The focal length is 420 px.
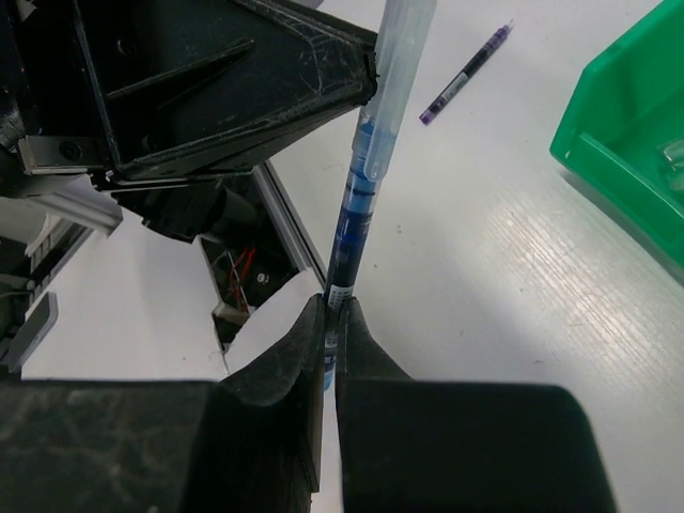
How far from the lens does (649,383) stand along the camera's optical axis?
0.818 ft

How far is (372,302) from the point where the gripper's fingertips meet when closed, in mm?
233

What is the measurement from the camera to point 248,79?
0.112 meters

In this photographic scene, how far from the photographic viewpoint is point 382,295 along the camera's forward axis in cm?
37.6

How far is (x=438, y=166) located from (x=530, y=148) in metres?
0.081

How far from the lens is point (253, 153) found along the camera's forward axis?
0.131 m

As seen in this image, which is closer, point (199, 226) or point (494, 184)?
point (494, 184)

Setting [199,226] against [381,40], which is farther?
[199,226]

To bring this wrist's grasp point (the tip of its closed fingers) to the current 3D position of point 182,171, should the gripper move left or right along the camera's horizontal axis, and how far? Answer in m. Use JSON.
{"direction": "left", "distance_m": 0.048}

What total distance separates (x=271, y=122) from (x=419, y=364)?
26.6 centimetres

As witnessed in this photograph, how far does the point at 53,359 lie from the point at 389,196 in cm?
64.2

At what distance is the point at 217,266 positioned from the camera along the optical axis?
20.65 inches

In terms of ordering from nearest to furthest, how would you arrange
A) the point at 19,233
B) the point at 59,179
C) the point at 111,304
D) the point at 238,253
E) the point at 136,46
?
the point at 136,46 → the point at 59,179 → the point at 238,253 → the point at 111,304 → the point at 19,233

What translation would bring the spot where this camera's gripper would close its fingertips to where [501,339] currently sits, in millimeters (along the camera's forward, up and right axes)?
(157, -44, 116)

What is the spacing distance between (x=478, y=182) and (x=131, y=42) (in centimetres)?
29.2

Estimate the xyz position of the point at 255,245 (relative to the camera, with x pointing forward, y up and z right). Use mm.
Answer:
(480, 9, -109)

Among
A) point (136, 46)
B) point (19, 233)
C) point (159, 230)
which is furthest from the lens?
point (19, 233)

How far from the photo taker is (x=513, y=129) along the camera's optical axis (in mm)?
357

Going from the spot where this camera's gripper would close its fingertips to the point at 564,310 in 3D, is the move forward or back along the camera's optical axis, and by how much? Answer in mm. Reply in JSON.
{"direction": "forward", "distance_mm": 139}

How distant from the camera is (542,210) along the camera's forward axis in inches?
12.61

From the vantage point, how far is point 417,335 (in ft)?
1.131

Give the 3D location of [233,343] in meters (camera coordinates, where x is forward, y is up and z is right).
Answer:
(0.459, -0.099, -0.129)

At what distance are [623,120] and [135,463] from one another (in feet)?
1.148

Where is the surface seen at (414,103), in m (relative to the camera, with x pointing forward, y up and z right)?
(0.430, 0.155, 0.064)

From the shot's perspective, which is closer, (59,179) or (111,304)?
(59,179)

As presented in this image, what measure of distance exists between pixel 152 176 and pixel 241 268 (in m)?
0.360

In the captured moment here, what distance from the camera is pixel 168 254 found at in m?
0.597
